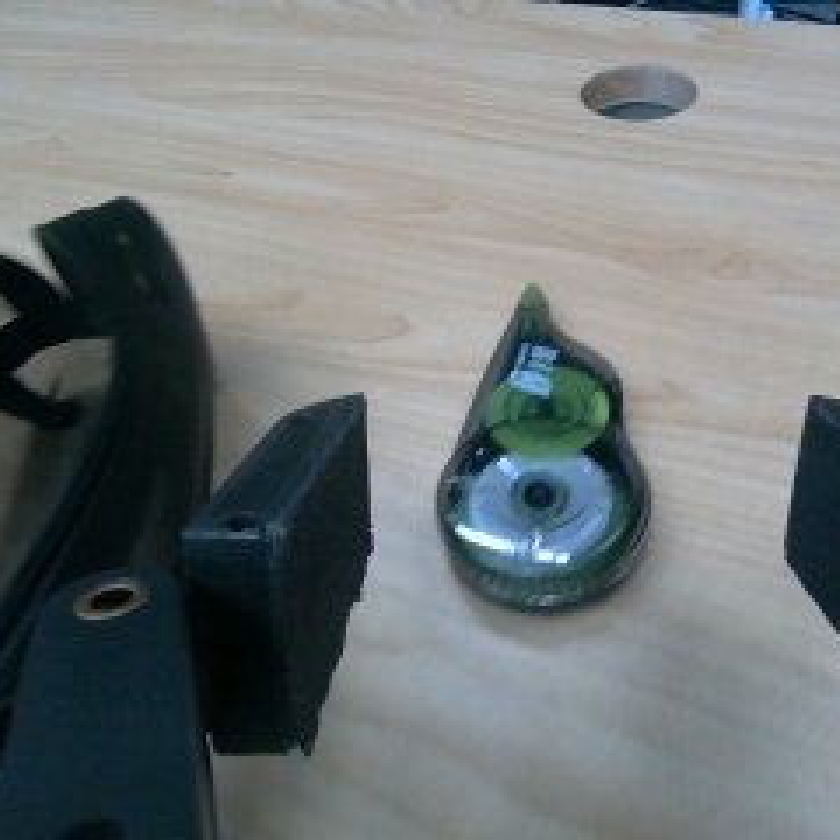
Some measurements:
Input: What width must the gripper clear to close on the correction tape at pixel (540,498)?
[a] 15 mm
[b] 27 mm
[c] 49 mm
Output: [c]
